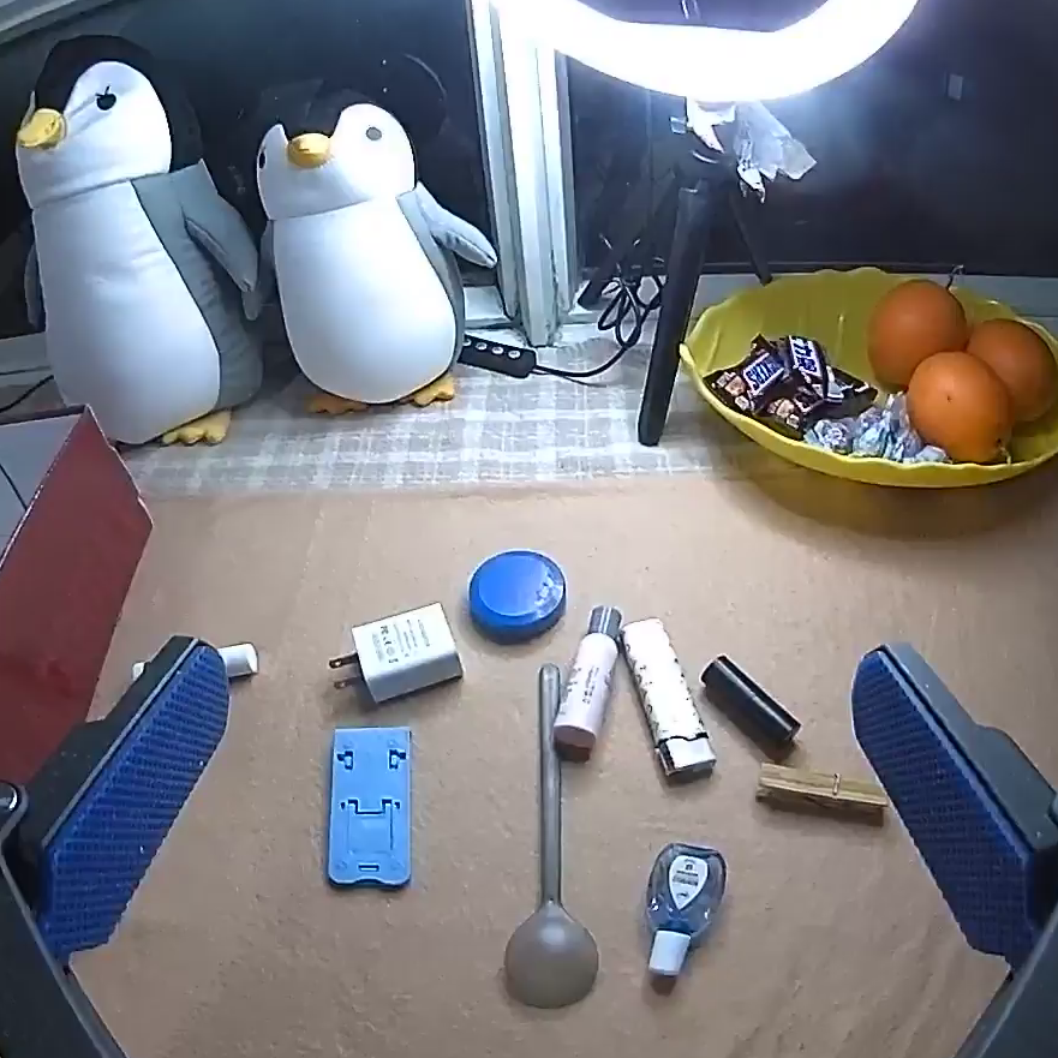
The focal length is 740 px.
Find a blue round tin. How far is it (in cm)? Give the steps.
Position in the image: (518, 596)
Endpoints: (466, 598), (566, 598)
Span in pixels = 566 - 466 = 100 px
True span: about 5.2 cm
Depth = focal length * true span / span in pixels = 740 * 5.2 / 100 = 38.5 cm
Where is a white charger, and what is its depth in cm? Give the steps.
Position in the image: (401, 651)
Endpoints: (381, 619), (405, 694)
Span in pixels = sqrt((405 - 381)^2 + (694 - 619)^2) = 79 px
True span: about 3.9 cm
Depth = focal length * true span / span in pixels = 740 * 3.9 / 79 = 36.5 cm
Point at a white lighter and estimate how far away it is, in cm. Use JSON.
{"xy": [664, 713], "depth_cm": 32.2}
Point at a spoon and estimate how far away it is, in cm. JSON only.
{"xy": [550, 847], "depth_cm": 28.3}
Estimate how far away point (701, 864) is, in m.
0.258
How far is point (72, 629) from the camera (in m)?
0.340
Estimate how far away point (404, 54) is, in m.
0.484
